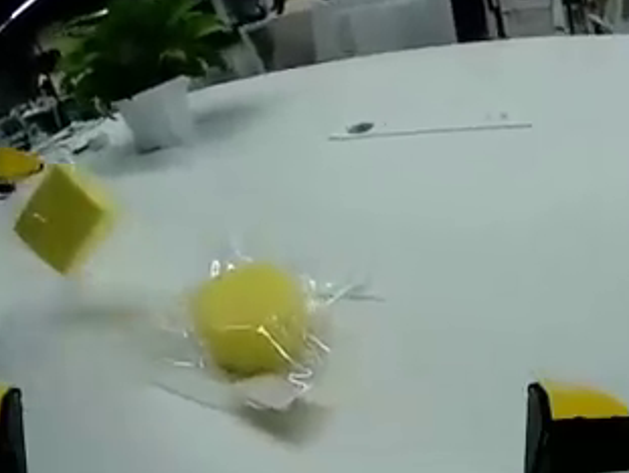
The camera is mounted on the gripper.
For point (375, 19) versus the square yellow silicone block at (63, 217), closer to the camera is the square yellow silicone block at (63, 217).
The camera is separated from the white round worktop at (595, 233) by 29 cm.
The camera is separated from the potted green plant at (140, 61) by 71 cm.
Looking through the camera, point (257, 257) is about 40 cm away.
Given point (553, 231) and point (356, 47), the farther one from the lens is point (356, 47).
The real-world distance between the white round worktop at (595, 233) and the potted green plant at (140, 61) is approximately 78 cm.
